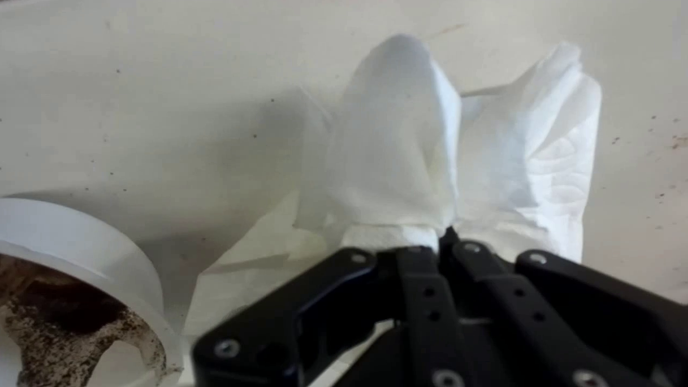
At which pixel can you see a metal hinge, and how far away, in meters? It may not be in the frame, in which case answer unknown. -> unknown
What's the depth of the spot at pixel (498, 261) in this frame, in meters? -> roughly 0.121 m
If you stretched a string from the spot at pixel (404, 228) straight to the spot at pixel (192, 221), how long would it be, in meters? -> roughly 0.130 m
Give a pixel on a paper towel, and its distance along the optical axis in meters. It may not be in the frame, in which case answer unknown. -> (392, 133), 0.144 m
